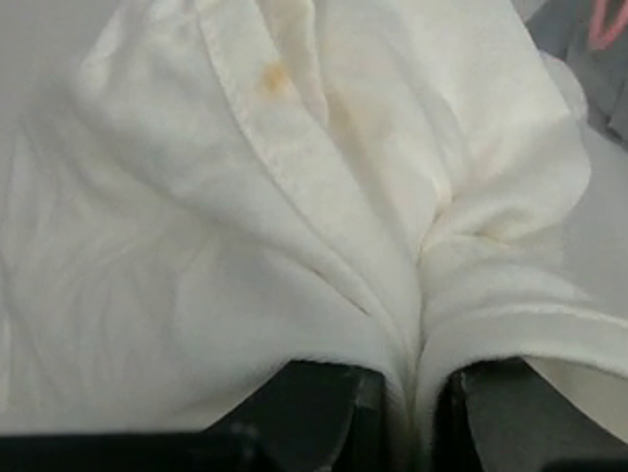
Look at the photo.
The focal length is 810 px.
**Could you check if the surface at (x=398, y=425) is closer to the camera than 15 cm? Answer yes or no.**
yes

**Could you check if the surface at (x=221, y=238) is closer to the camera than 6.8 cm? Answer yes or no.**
no

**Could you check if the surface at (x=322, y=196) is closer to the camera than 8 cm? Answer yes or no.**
no

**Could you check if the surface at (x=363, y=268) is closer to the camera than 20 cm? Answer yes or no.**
yes

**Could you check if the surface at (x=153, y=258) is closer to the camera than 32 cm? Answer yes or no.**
yes

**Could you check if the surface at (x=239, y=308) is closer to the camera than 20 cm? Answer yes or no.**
yes

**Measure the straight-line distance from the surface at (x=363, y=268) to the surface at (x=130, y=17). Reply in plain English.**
It's about 6.1 cm.

